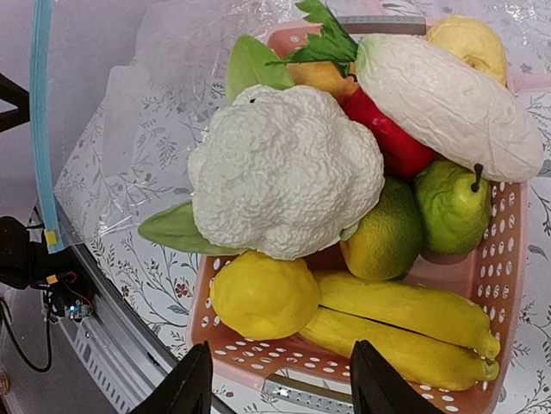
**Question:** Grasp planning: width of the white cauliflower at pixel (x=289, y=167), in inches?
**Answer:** 4.3 in.

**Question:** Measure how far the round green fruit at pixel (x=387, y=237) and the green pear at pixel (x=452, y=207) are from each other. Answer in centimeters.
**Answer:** 4.4 cm.

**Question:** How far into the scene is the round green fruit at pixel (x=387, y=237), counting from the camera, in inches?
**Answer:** 6.7 in.

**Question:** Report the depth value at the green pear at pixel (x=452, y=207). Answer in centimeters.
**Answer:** 15.4 cm.

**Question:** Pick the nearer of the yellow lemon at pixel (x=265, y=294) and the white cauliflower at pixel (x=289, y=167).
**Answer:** The white cauliflower.

